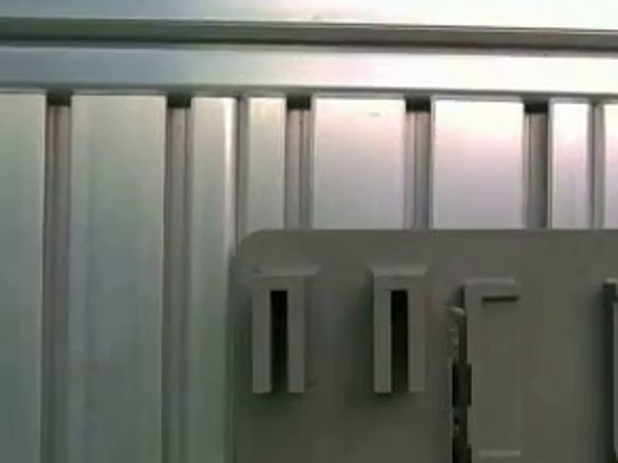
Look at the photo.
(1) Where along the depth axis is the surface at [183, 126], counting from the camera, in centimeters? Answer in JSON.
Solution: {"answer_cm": 28.8}
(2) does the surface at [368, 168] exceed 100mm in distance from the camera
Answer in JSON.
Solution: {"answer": true}
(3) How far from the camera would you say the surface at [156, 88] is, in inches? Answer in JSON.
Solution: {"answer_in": 11.3}
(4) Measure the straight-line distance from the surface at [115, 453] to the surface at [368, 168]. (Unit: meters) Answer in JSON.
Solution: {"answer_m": 0.125}
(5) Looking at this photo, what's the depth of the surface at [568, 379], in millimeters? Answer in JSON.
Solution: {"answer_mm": 265}
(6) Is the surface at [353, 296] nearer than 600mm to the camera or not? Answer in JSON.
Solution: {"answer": true}
